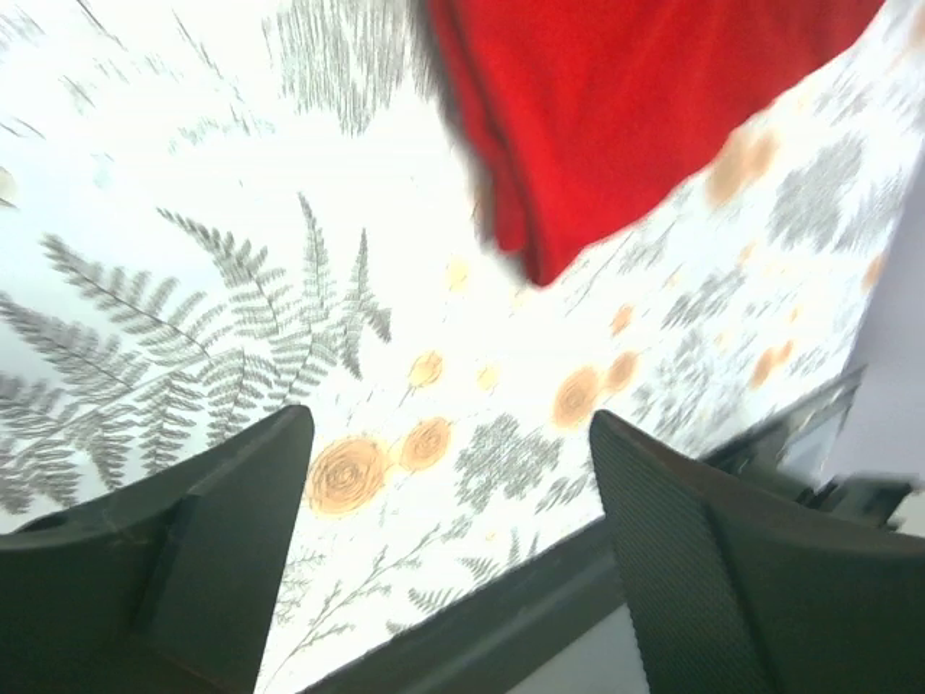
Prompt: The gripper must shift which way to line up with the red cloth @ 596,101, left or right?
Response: right

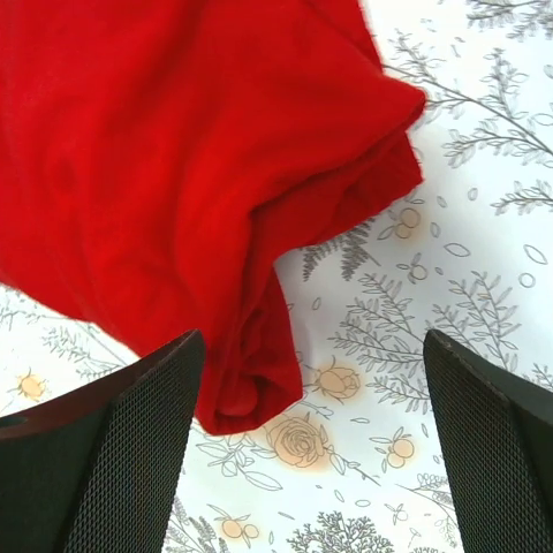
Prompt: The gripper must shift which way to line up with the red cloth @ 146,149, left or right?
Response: left

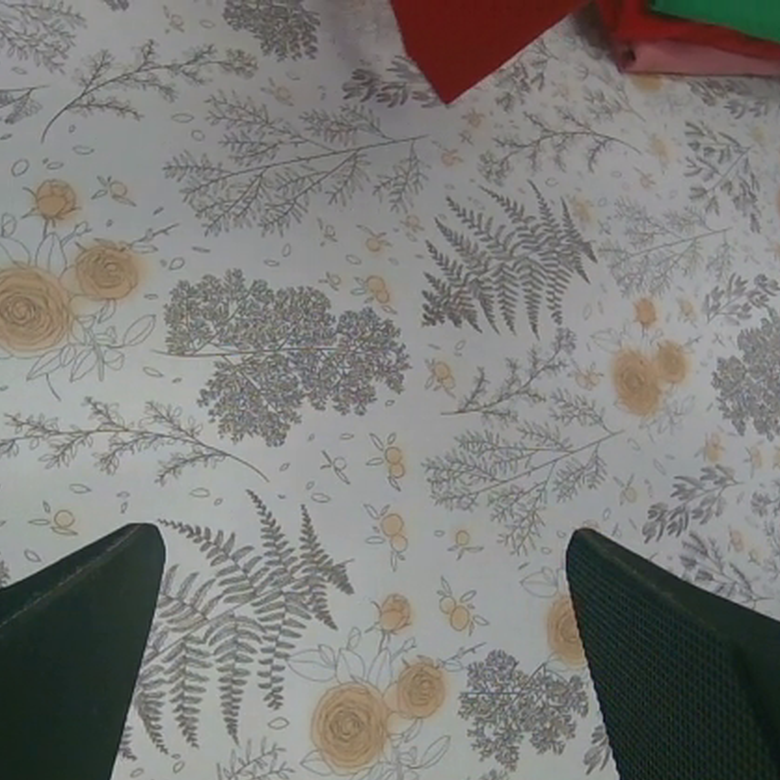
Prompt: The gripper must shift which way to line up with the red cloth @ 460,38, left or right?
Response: right

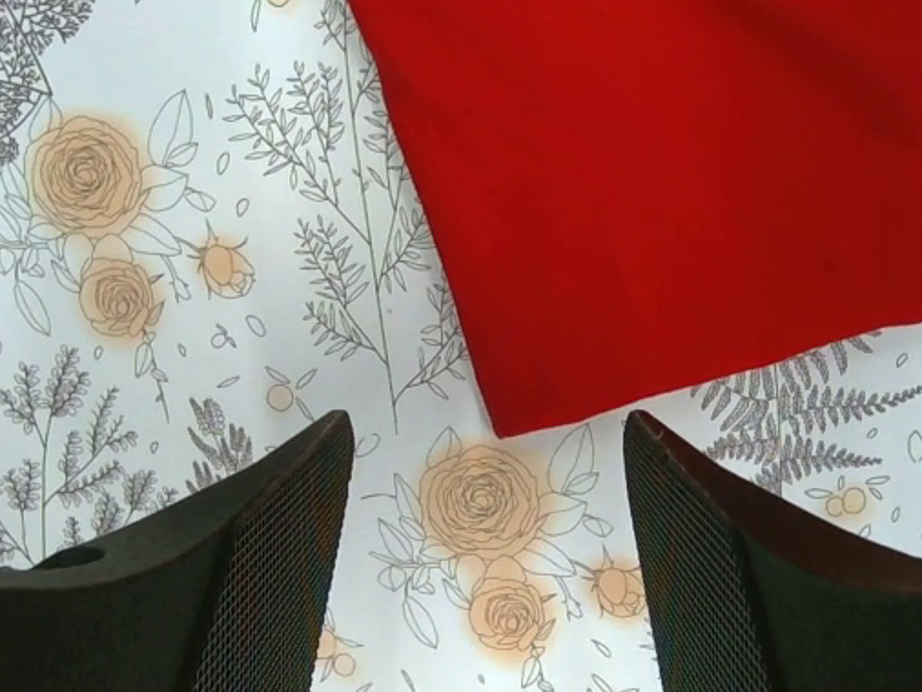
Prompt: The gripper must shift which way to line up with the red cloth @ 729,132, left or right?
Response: right

